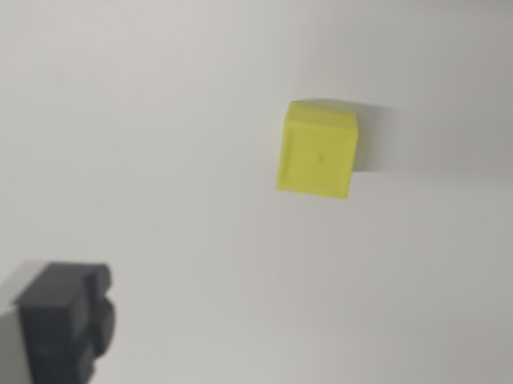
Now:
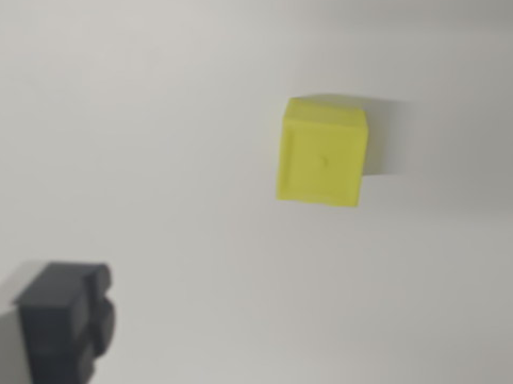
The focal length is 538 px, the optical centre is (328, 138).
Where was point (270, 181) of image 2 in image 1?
[271, 174]
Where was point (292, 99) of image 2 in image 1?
[292, 102]
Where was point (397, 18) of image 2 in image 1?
[387, 34]
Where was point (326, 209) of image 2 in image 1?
[320, 200]
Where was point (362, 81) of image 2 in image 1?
[355, 88]
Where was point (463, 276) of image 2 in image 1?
[440, 264]
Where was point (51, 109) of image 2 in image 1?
[78, 104]
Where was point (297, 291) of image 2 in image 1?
[292, 274]
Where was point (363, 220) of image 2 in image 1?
[352, 212]
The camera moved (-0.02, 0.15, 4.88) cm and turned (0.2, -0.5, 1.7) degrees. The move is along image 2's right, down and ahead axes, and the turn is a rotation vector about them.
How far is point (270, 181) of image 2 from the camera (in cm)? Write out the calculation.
In image 1: (271, 174)
Lens distortion: small
Corrected for the turn = (271, 174) rotated by (-0.2, 0.5, -1.7) degrees = (277, 177)
Parallax in x = 277 - 270 = 7 px, too small to triangulate
Depth by eye ≈ 39.8 cm
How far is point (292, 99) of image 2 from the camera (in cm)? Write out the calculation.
In image 1: (292, 102)
Lens distortion: small
Corrected for the turn = (292, 102) rotated by (-0.2, 0.5, -1.7) degrees = (296, 105)
Parallax in y = 105 - 99 = 6 px, too small to triangulate
Depth by eye ≈ 37.7 cm
